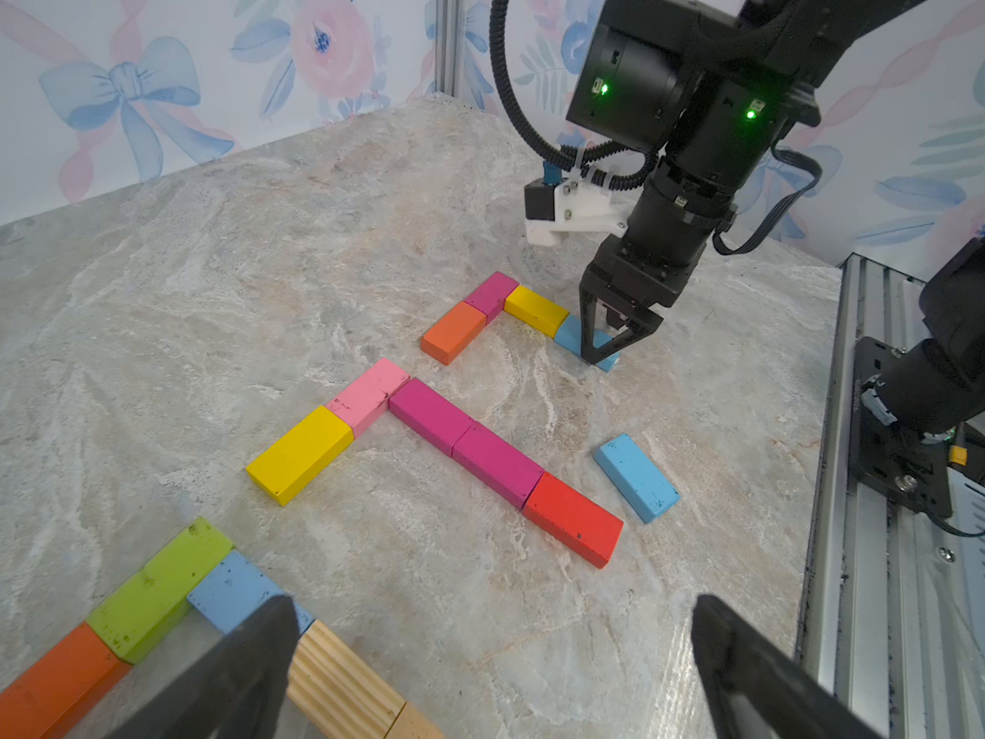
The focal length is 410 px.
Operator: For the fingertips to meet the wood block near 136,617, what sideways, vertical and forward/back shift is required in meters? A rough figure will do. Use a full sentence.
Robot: I can touch the wood block near 136,617 with my fingertips by moving 0.18 m to the left, 0.10 m down and 0.07 m forward.
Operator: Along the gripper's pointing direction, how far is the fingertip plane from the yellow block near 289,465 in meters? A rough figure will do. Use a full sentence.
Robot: The fingertips would draw level with the yellow block near 289,465 after a forward move of 0.15 m.
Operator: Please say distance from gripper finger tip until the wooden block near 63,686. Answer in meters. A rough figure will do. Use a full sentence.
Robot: Measured at the fingertips, my distance to the wooden block near 63,686 is 0.23 m.
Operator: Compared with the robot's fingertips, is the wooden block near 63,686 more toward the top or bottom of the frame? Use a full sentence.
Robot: The wooden block near 63,686 is nearer the bottom of the frame than the robot's fingertips.
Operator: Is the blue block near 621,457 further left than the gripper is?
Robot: No
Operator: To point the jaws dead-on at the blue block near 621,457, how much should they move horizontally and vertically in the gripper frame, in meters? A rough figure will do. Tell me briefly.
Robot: Shift 0.09 m to the right and 0.10 m down.
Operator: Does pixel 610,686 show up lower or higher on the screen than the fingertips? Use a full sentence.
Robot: Pixel 610,686 is lower in the image.
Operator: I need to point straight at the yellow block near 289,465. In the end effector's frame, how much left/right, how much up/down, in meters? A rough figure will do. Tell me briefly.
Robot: Go 0.13 m to the left and 0.08 m down.
